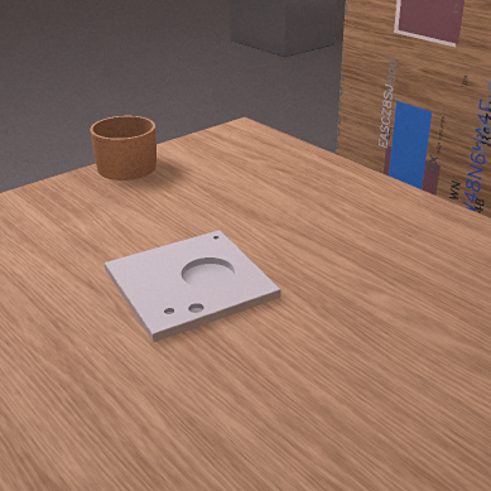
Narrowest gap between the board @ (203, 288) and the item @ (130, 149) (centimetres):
15.8
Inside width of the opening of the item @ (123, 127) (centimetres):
6.6
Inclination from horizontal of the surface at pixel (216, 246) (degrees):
0
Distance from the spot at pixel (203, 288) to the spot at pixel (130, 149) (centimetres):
23.9
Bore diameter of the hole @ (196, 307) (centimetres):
1.2
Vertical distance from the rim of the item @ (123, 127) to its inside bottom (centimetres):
4.8
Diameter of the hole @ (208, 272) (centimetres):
4.6
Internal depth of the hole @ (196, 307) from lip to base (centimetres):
0.5
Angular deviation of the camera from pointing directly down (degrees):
58
